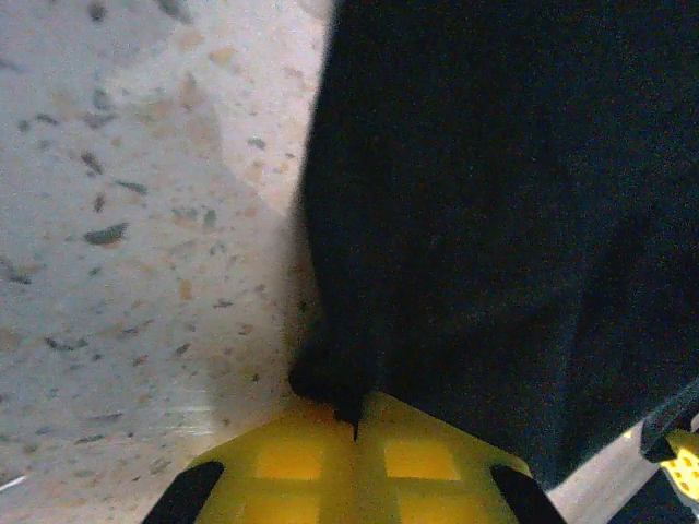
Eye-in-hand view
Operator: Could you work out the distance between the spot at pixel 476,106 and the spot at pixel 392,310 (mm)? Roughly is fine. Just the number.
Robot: 39
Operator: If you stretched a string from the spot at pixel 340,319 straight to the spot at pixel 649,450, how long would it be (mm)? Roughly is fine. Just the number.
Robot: 522
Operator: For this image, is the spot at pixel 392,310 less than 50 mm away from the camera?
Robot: no
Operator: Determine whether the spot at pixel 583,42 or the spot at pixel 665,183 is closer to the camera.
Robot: spot at pixel 583,42
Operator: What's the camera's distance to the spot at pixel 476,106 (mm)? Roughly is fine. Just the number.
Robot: 69
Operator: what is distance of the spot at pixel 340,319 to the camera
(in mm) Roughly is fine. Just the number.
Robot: 76
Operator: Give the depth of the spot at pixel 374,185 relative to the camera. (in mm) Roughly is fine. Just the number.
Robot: 66
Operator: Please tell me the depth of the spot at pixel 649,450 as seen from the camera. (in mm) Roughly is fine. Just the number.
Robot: 444
